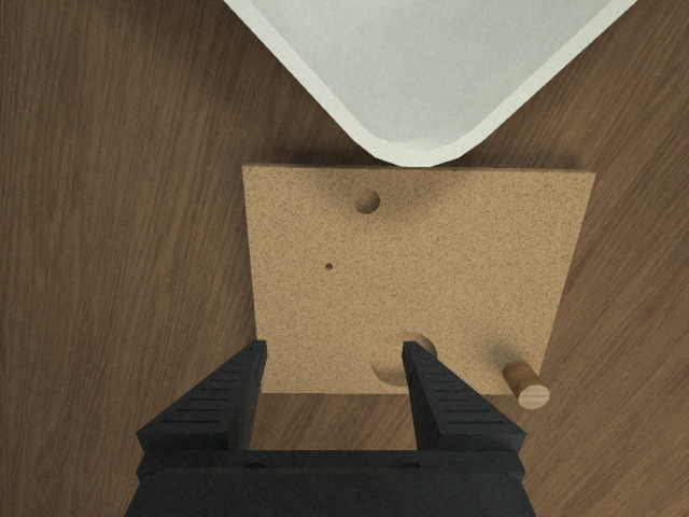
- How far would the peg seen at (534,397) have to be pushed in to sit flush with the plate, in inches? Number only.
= 0.9
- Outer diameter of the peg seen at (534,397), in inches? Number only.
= 0.7
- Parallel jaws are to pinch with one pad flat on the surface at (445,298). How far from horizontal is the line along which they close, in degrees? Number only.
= 90
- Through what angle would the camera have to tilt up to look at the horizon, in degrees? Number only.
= 68
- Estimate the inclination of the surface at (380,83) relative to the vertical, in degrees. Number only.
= 90
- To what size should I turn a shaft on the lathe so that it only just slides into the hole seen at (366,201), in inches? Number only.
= 0.6
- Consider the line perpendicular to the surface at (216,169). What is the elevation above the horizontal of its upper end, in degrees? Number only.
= 90
